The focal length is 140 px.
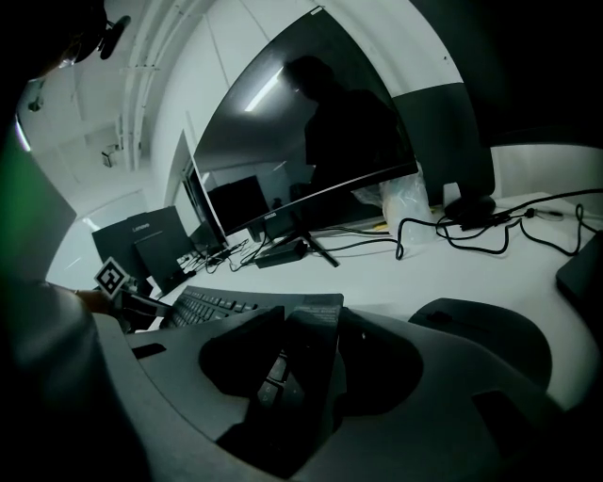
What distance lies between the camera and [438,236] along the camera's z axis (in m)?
0.175

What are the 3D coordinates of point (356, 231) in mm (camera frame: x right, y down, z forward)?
(108, -19, 305)

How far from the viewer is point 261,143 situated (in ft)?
0.853

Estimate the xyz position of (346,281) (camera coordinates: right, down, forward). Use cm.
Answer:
(5.2, 5.8, 18.7)

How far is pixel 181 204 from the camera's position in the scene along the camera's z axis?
1613 mm

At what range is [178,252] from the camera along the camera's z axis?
27.53 inches

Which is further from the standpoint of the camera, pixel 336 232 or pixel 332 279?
pixel 336 232

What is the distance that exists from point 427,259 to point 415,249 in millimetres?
30

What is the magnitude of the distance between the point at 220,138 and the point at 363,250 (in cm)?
46.3

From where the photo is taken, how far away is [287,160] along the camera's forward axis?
0.251 m

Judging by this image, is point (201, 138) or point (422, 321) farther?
point (201, 138)

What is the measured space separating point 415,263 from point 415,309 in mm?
73

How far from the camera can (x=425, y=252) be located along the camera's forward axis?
0.162 meters

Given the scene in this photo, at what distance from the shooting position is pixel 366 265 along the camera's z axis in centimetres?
20.0

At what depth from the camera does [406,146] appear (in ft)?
0.487

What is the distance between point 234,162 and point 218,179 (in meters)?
0.118

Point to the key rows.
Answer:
(203, 306)

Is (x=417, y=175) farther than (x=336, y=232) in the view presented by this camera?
No
